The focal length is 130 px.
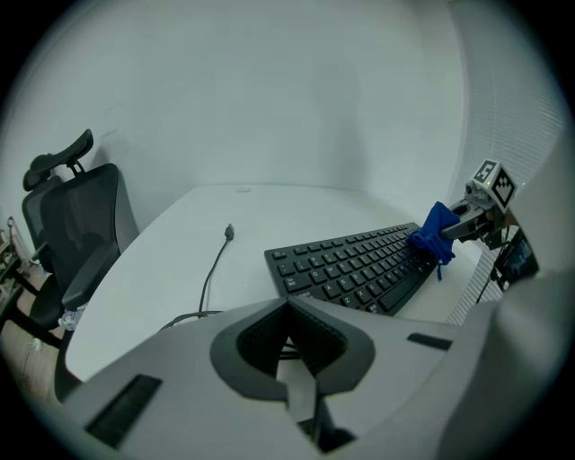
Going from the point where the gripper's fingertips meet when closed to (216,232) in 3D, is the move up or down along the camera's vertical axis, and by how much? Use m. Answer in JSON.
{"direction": "up", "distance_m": 0.049}

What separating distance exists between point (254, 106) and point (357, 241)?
1.771 feet

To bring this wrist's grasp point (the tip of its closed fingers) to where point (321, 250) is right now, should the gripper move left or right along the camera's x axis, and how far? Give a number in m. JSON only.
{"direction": "right", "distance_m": 0.034}

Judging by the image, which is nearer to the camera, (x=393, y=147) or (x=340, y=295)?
(x=340, y=295)

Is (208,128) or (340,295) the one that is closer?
(340,295)

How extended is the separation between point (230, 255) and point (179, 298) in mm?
85

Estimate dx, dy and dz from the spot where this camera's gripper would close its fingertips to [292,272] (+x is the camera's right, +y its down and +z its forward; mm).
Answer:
(-4, -7, 33)

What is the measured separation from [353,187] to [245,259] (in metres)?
0.635

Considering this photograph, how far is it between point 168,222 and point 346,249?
13.65 inches

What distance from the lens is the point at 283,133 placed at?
17.67 inches

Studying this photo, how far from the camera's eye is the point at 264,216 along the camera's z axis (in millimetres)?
287

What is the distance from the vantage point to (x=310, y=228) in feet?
0.855

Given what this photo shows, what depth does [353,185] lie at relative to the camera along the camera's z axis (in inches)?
24.27

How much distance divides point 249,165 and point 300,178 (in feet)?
0.708

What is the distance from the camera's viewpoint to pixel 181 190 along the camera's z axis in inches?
18.27

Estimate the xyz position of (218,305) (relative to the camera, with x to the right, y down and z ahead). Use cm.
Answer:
(-7.1, 7.6, 11.9)

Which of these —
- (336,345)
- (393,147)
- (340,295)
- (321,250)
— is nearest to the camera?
(336,345)

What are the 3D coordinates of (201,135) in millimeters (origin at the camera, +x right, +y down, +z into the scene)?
(-315, -344, 384)

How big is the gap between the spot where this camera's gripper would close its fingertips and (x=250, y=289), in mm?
60

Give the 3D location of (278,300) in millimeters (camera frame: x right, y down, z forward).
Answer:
(-7, 53, 95)

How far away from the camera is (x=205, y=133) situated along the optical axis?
385 millimetres

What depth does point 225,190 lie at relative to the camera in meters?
0.433

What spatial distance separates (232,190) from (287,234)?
1.010ft

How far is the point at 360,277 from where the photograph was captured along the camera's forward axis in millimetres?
143

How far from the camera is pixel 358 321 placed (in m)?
0.060

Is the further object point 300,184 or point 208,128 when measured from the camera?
point 300,184

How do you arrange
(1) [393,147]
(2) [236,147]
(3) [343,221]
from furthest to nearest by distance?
(1) [393,147]
(2) [236,147]
(3) [343,221]
